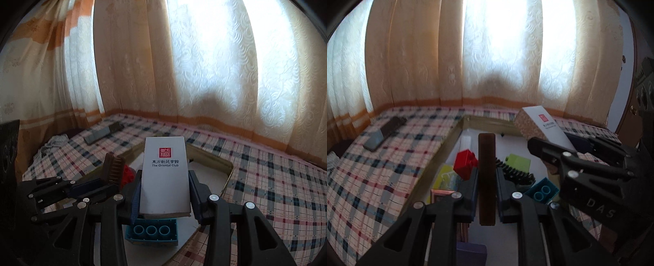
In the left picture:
Measured in 3D, the distance from the teal brick at pixel (152, 231) to the white box at pixel (165, 173) is 8.7 cm.
The camera's distance to the surface at (128, 86) comes out to 49.8 cm.
The range from the camera to the white box at pixel (165, 173) is 10.5 cm.
